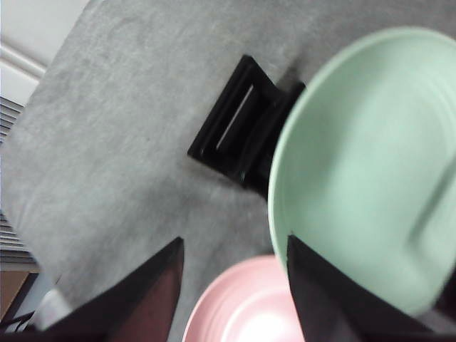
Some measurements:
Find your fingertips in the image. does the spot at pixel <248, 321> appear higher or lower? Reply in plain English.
In the image, the spot at pixel <248, 321> appears lower than the fingertips.
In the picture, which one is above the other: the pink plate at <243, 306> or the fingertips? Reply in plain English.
The fingertips appear above the pink plate at <243, 306> in the picture.
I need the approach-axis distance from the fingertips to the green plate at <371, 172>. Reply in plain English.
Close to 12.1 centimeters.
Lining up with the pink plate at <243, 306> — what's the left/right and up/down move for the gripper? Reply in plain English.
Approximately 0.9 centimeters right and 17.7 centimeters down.
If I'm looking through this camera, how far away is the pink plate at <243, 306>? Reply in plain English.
Close to 32.9 centimeters.
